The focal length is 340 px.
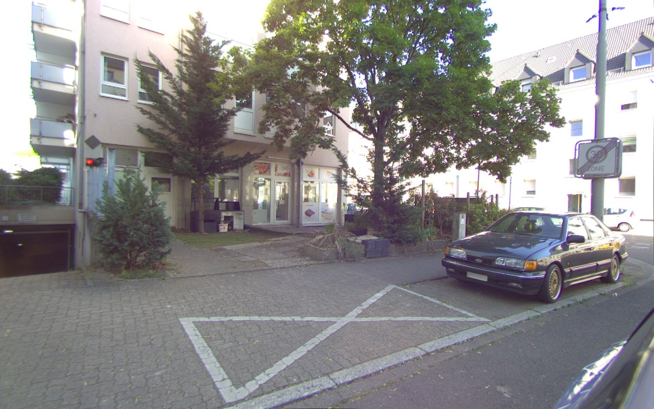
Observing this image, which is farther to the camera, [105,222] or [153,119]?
[153,119]

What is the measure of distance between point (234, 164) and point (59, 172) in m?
19.3

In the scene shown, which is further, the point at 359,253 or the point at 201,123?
the point at 201,123

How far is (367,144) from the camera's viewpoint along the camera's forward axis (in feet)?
30.6

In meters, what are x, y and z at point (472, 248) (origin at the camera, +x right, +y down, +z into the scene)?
(2.62, 0.80, 5.89)

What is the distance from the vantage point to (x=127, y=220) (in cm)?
574

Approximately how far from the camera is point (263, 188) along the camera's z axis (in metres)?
25.2

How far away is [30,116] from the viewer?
1687cm

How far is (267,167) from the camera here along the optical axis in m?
16.2

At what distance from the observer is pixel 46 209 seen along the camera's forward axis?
1770 cm

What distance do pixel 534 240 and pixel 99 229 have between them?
7295 millimetres

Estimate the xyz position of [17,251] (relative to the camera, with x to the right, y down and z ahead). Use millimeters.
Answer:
(-22770, 3636, 25243)

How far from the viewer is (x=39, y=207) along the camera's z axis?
690 inches

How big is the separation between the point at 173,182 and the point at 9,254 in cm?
2100

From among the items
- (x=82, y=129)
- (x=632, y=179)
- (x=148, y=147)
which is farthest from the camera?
(x=632, y=179)

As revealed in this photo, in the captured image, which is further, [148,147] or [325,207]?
[325,207]

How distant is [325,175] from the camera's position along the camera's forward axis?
18.3m

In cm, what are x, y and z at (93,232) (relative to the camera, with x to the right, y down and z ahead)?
(-382, 51, 564)

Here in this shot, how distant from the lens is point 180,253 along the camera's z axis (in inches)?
325

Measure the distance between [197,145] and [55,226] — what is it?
14.0 m

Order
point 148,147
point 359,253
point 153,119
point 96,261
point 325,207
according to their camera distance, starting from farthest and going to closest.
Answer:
point 325,207 → point 148,147 → point 153,119 → point 359,253 → point 96,261

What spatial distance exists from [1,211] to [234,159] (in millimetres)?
13269

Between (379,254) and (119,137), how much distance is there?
10.1m
